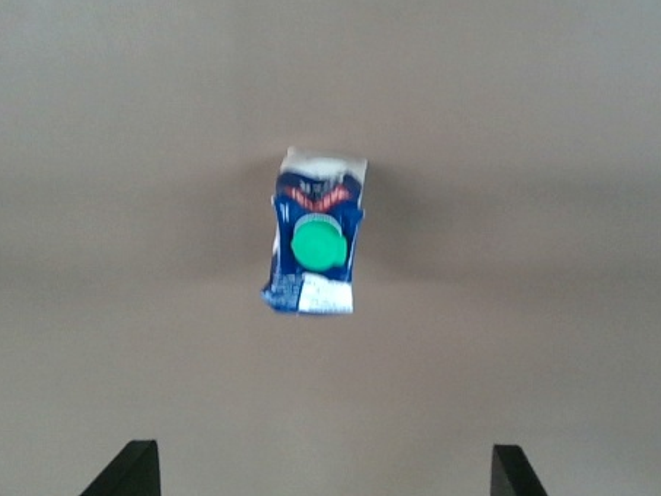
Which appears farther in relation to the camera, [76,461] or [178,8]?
[76,461]

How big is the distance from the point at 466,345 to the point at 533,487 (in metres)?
0.48

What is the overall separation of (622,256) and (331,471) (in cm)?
39.9

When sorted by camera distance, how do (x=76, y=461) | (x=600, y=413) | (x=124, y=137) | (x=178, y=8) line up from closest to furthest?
(x=178, y=8) → (x=124, y=137) → (x=600, y=413) → (x=76, y=461)

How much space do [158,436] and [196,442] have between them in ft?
0.14

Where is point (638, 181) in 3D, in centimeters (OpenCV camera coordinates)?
(29.8, -6.4, 52.5)

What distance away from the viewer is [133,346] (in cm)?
60.9

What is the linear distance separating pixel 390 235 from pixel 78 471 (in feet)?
1.50

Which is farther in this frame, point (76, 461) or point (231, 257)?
point (76, 461)

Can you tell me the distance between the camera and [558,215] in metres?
0.54

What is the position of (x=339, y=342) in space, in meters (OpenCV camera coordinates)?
(0.010, 0.099, 0.596)

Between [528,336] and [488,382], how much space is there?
69mm

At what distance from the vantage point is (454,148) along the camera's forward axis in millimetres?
525

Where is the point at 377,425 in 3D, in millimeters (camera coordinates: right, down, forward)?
(53, 198, 627)

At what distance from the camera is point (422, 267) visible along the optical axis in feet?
1.85

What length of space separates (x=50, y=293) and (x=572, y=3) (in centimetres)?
57.3

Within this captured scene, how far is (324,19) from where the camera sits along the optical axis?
495 millimetres

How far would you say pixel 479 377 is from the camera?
60.2 centimetres

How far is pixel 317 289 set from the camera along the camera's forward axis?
0.37 metres

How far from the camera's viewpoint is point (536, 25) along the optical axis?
0.49 meters

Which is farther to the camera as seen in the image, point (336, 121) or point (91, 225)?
point (91, 225)

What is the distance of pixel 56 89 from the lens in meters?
0.53

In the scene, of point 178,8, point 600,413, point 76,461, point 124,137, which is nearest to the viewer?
point 178,8
